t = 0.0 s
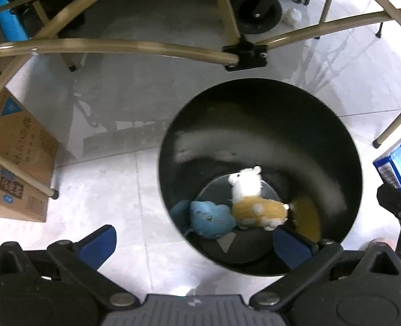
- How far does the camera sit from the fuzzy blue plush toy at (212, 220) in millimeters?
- 429 millimetres
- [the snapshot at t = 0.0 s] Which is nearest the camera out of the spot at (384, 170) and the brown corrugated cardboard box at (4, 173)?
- the spot at (384, 170)
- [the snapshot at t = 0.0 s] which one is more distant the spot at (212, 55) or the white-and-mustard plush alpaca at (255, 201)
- the white-and-mustard plush alpaca at (255, 201)
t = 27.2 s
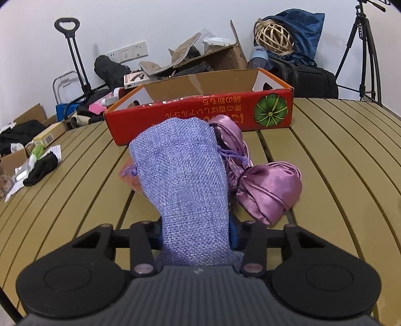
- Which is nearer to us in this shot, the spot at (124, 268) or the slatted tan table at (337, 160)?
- the spot at (124, 268)
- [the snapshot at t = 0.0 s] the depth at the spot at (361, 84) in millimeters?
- 615 millimetres
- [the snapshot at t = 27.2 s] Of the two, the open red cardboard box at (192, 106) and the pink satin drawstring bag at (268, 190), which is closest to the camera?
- the pink satin drawstring bag
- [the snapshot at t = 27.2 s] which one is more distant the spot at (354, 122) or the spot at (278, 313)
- the spot at (354, 122)
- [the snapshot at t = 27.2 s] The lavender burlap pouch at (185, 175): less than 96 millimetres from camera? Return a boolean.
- false
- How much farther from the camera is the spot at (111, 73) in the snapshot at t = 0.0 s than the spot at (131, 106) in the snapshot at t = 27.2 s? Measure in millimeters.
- 260 millimetres
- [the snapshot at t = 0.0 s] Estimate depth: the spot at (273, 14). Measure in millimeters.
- 625 millimetres
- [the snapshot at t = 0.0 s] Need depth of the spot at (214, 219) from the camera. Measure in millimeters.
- 430 millimetres
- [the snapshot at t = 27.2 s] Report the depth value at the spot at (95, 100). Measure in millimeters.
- 675 millimetres
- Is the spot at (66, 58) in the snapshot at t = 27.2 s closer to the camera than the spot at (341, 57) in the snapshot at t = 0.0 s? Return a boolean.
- false
